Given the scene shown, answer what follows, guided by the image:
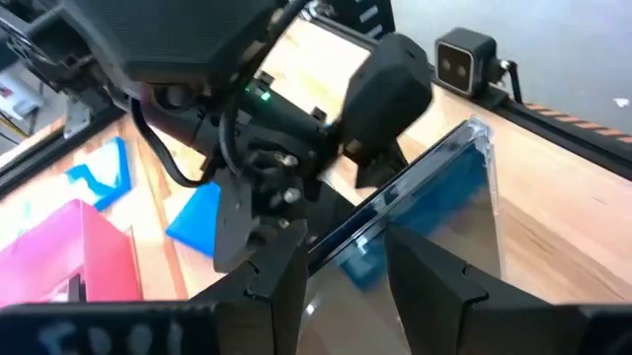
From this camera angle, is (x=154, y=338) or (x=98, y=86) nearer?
(x=154, y=338)

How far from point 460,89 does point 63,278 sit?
459 millimetres

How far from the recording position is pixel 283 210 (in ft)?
0.492

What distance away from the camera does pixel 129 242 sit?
1.134ft

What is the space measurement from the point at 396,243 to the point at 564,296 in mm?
166

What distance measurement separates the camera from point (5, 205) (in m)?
0.497

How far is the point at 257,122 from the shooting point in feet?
0.562

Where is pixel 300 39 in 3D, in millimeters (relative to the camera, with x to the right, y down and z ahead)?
(-28, -217, 489)

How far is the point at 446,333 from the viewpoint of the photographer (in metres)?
0.066

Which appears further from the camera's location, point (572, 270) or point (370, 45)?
point (370, 45)

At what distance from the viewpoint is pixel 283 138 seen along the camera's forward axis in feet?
0.549

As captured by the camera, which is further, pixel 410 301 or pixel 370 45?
pixel 370 45

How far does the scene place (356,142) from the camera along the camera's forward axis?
173 millimetres

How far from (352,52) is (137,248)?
0.347m

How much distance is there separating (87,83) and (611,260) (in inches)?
28.28

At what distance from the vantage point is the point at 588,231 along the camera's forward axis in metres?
0.205

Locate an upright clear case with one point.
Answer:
(434, 197)

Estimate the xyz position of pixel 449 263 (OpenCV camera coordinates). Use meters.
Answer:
(0.031, 0.019, 0.075)
